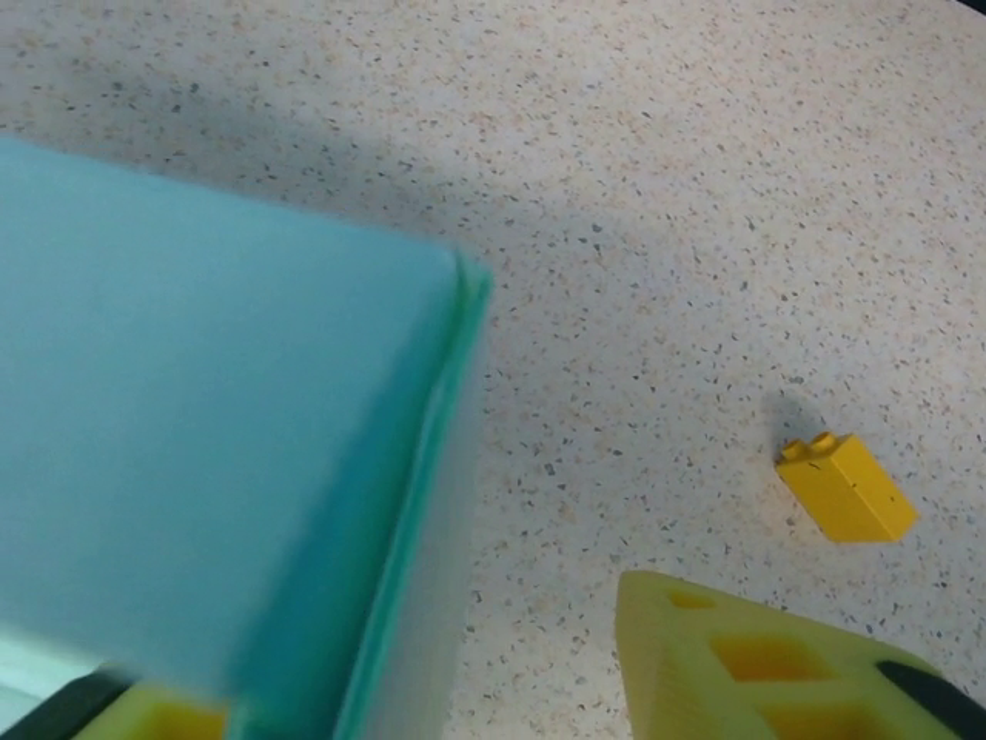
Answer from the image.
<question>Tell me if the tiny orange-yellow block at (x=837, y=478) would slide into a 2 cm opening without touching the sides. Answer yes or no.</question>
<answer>No.</answer>
